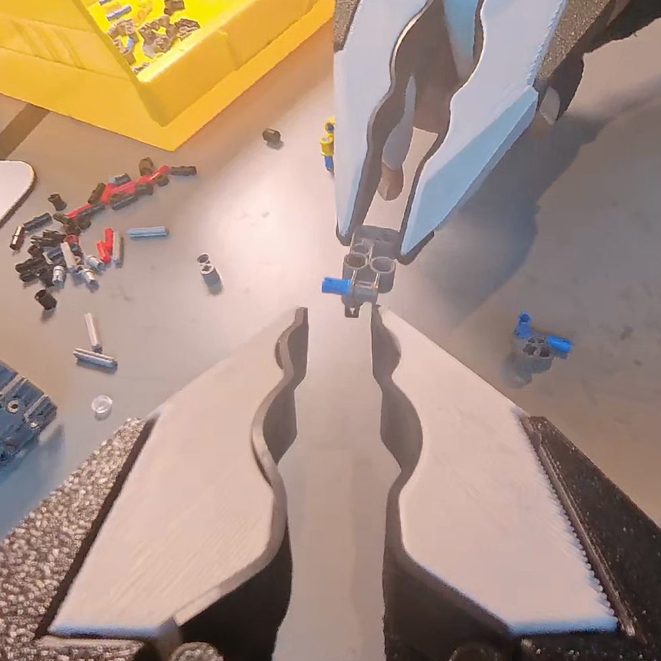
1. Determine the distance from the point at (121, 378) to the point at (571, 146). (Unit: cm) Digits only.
24.8
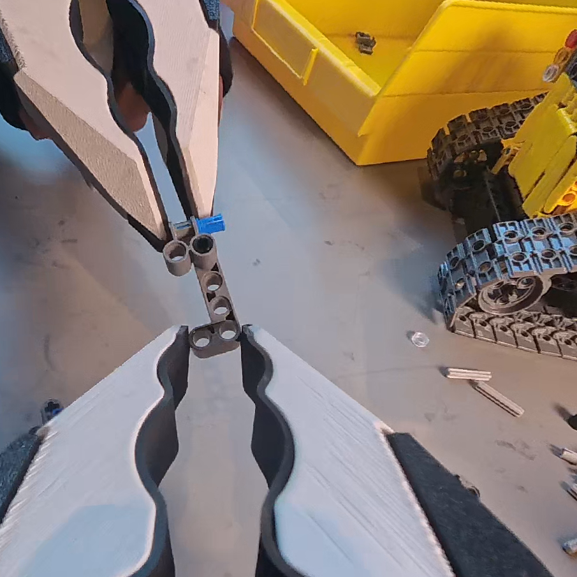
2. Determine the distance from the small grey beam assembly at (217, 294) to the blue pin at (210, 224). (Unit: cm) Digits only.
2.3
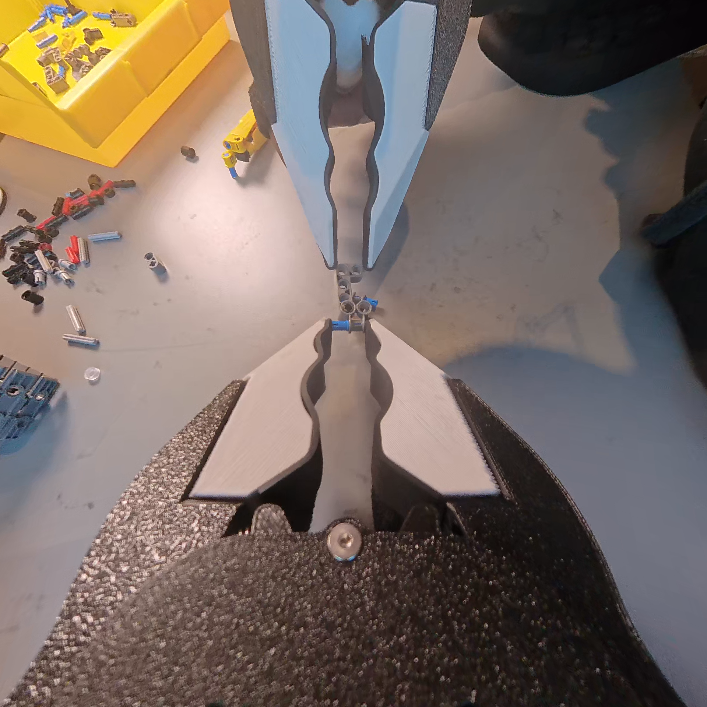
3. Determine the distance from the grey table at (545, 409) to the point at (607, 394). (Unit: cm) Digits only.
3.2
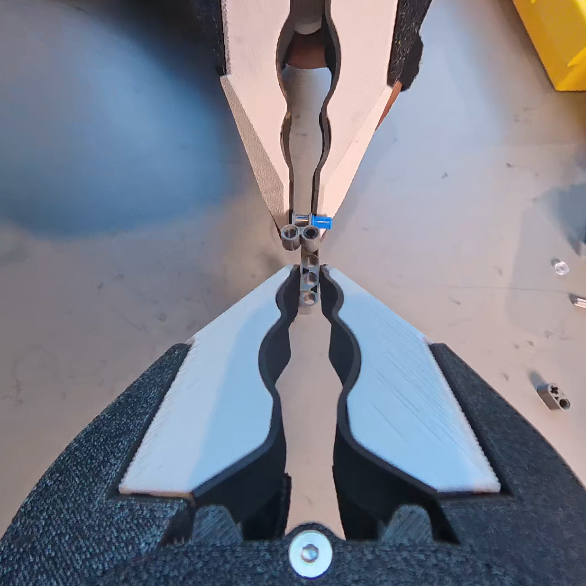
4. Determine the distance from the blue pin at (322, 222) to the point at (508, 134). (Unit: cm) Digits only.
19.7
